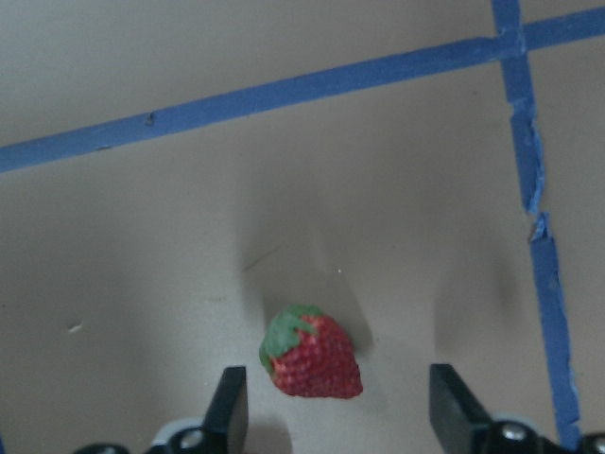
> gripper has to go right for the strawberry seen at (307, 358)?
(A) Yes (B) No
(B) No
